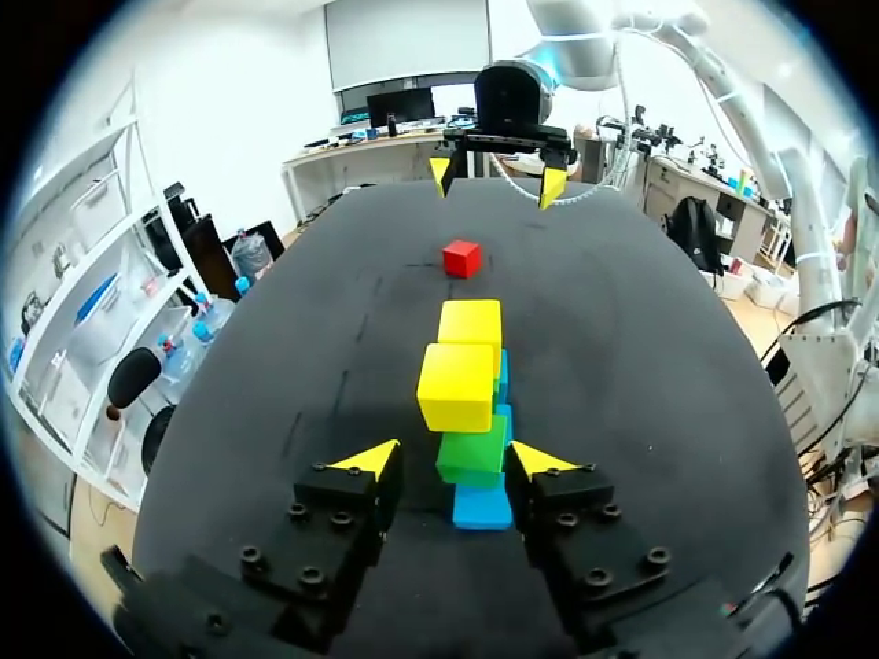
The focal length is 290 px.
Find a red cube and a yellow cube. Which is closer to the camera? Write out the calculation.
Red cube: pixel (462, 257), depth ~ 30.4 cm
Yellow cube: pixel (456, 383), depth ~ 11.6 cm
Compare the depths: 11.6 < 30.4
Closer: yellow cube
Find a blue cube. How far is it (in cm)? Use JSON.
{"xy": [484, 508], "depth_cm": 12.9}
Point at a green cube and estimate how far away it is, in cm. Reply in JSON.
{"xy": [471, 456], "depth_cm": 12.3}
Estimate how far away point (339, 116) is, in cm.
245.1
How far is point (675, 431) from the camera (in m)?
0.170
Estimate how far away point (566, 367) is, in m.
0.227
